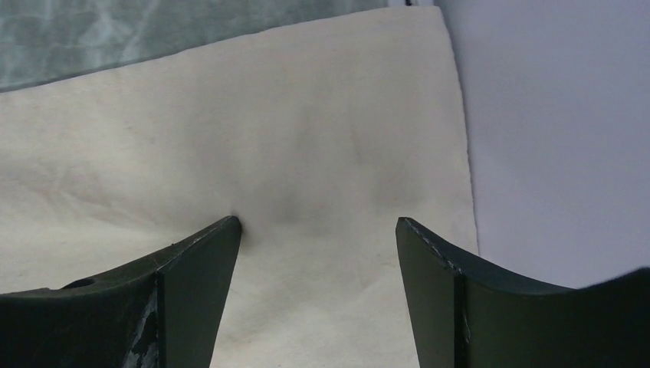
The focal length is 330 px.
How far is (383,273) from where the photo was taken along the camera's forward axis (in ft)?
0.622

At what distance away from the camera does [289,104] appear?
15.5cm

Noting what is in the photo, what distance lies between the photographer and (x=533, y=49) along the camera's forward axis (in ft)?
0.528

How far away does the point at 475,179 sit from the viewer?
21.9 centimetres

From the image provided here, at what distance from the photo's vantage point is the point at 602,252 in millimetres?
157

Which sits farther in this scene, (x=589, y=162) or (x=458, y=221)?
(x=458, y=221)

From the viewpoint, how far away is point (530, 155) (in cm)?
17.9

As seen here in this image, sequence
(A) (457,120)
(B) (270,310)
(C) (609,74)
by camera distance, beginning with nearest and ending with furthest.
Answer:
(C) (609,74) → (B) (270,310) → (A) (457,120)

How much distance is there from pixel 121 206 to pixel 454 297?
131 mm

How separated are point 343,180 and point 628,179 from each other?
12.4 centimetres

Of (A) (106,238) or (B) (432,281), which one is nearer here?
(B) (432,281)

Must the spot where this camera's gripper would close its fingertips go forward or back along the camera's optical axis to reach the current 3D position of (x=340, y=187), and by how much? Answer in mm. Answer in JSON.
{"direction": "forward", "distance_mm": 22}

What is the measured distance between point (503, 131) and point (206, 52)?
0.162 meters

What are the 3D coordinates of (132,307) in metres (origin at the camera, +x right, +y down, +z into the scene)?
(-0.042, 0.026, 0.069)

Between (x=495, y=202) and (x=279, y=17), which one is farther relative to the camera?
(x=495, y=202)

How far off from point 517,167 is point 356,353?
14.1 cm

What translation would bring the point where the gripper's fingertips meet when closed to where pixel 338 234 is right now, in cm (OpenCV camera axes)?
(1.0, 0.8, 2.6)

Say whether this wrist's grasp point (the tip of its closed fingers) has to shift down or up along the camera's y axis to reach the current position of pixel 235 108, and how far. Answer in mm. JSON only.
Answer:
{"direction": "up", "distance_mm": 51}

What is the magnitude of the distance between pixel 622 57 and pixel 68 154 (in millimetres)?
220

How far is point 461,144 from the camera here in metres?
0.202

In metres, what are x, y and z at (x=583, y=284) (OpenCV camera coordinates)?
(0.131, 0.053, 0.170)

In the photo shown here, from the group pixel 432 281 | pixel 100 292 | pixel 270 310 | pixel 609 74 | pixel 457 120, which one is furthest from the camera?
pixel 457 120

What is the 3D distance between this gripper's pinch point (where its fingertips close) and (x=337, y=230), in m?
0.028

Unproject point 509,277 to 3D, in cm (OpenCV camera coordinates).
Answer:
(4.2, 2.3, 7.8)

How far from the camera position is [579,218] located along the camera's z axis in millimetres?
163

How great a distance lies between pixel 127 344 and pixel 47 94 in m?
0.107

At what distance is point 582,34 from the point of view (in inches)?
5.49
